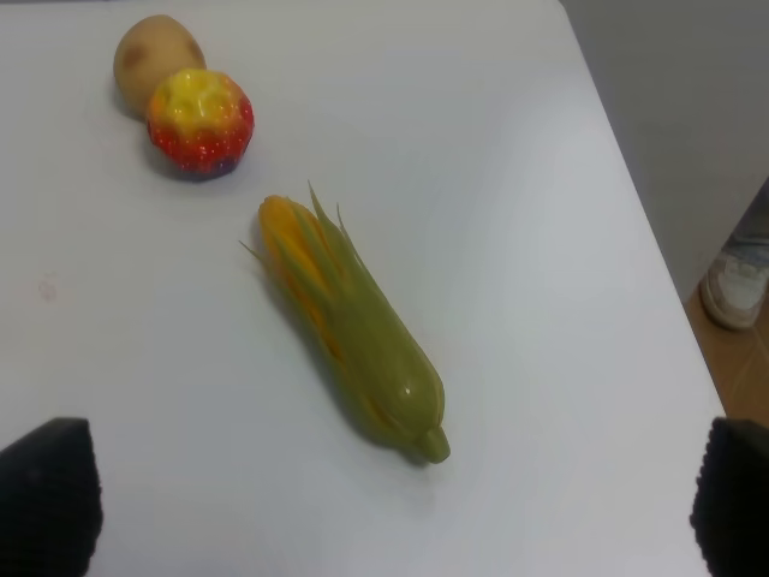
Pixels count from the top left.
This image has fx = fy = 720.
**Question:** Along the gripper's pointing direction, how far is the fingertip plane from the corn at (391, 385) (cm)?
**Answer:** Around 21.8 cm.

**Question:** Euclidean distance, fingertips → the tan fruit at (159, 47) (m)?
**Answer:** Around 0.445 m.

